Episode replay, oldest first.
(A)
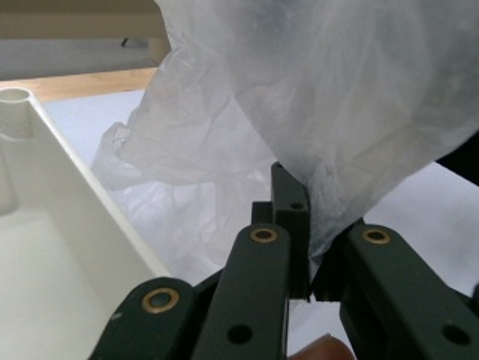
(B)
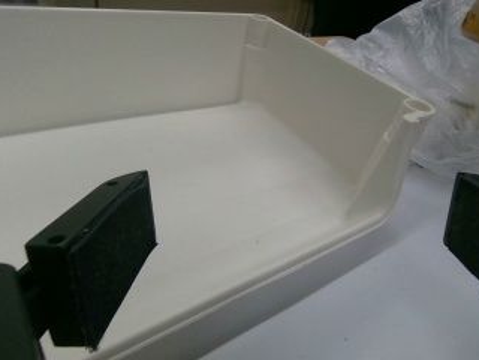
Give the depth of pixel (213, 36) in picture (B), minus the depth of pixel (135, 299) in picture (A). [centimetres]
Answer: 22.4 centimeters.
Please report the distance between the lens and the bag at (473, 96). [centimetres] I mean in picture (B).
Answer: 27.3 centimeters.
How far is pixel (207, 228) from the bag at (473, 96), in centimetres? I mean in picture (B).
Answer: 26.3 centimeters.
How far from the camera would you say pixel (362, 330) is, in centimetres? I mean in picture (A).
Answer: 6.9 centimeters.
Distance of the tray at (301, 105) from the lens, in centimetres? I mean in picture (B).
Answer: 27.1 centimeters.
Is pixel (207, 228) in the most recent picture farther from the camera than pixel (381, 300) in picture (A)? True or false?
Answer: True.
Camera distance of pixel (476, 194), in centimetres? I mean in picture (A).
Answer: 35.1 centimeters.
